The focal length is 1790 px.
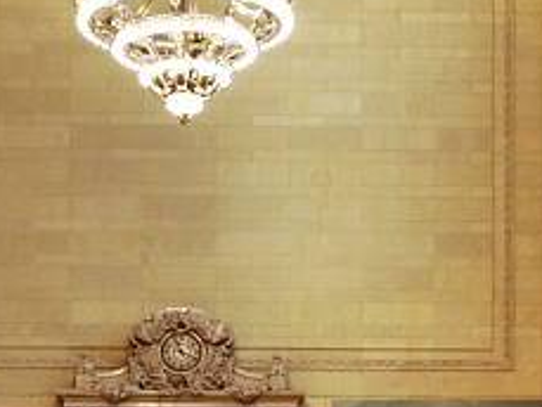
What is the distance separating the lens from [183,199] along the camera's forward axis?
23142mm

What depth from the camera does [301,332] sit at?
2299cm

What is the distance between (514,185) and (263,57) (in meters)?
3.65

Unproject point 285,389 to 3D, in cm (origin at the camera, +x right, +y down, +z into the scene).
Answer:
(18, 236, 2263)

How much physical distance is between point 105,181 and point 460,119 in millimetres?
4684

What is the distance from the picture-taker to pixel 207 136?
2327cm

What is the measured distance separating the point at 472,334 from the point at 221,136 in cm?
414

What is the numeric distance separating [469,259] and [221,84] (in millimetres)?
6681

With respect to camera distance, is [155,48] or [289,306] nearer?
[155,48]

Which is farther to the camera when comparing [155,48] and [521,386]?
[521,386]

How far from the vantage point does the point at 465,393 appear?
23.0 m

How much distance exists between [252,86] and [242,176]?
1.19 meters

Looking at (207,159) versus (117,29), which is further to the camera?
(207,159)

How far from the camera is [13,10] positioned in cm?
2326

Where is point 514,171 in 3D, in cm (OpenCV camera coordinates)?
(315, -41, 2335)

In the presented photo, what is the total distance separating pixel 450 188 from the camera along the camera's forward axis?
76.7ft

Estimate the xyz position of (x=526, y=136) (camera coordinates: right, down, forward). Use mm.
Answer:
(3312, -868, 23428)

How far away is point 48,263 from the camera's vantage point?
2287 cm

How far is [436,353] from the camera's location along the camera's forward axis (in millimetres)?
23058

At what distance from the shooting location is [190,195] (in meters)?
23.1

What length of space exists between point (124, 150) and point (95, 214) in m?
0.91
